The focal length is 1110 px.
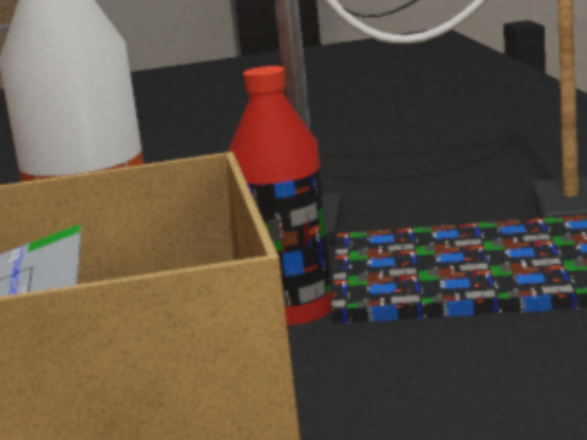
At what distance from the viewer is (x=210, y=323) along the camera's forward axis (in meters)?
0.520

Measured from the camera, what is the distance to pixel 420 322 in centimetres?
84.1

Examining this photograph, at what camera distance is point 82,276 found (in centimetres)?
70.9

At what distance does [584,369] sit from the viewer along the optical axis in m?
0.745

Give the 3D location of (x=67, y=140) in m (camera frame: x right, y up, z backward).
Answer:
(-0.152, 0.054, -0.744)

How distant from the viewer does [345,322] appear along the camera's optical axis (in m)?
0.852

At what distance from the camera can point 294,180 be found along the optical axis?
32.48 inches

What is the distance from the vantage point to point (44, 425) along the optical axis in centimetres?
52.3

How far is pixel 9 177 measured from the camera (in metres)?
1.366

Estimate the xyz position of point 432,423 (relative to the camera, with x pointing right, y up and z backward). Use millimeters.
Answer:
(86, -126, -697)

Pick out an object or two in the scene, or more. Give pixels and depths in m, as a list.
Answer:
- book (495, 269): 0.892 m
- bottle (285, 192): 0.825 m
